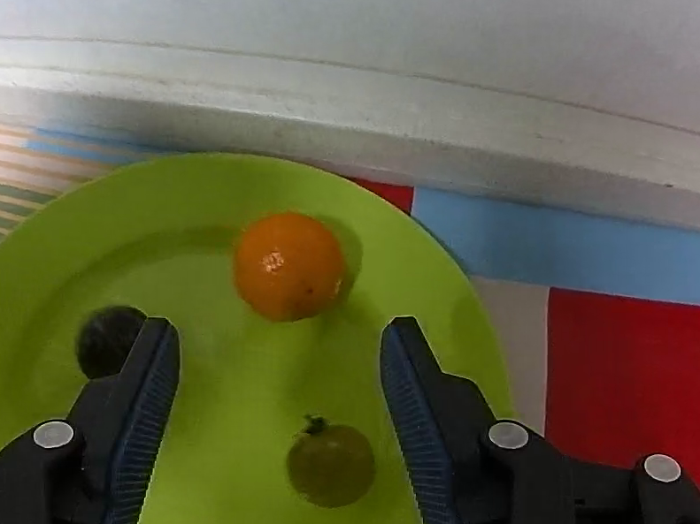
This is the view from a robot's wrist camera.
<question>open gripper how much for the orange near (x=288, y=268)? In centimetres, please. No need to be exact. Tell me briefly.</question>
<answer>4 centimetres wide.</answer>
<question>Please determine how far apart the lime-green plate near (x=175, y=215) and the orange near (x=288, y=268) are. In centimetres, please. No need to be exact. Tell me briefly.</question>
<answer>About 6 centimetres apart.</answer>
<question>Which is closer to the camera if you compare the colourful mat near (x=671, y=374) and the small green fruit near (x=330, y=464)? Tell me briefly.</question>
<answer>Closer: the small green fruit</answer>
